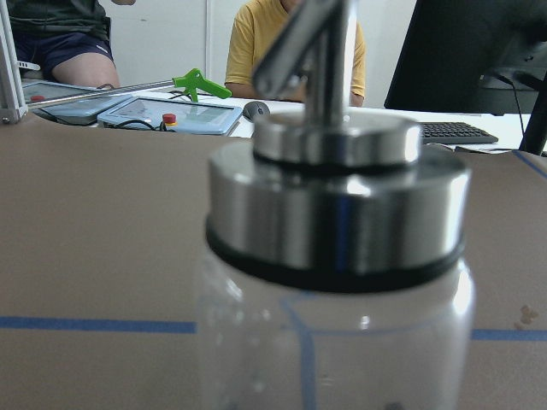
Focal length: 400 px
Which is farther from the spot the photo was taken from, pixel column 46, row 314 or pixel column 181, row 204? pixel column 181, row 204
What's the camera's distance to pixel column 100, row 108 (inches)? 36.4
What's the depth to pixel column 48, row 371 (inches)? 8.9
Measure how far pixel column 320, row 363 and pixel column 240, row 229 are from each other. Answer in inches. 4.8
Depth of pixel column 240, row 229 from the viewer (inches)? 12.4
Please tell me the depth of pixel column 320, row 363 as seen from the camera. Answer in inches. 9.3
